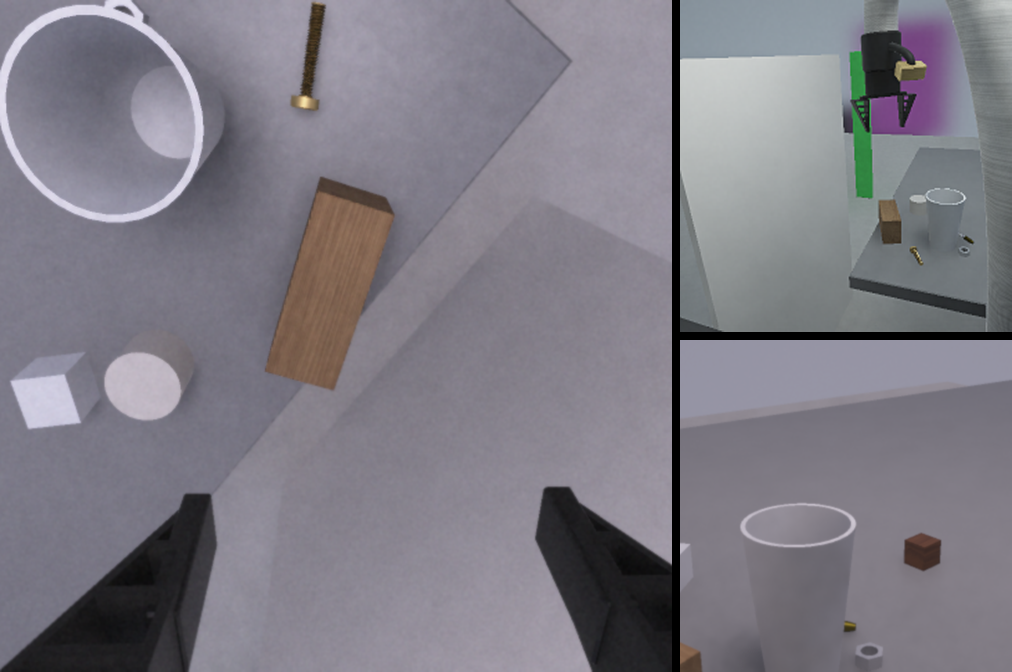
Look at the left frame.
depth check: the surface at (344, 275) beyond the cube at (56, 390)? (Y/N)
N

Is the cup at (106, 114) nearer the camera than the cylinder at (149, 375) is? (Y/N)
Y

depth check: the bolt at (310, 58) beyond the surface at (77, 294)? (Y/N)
N

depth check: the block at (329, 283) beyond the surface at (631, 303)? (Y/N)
N

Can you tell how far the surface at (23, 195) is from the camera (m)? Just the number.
0.338

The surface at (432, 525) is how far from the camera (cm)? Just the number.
81.7

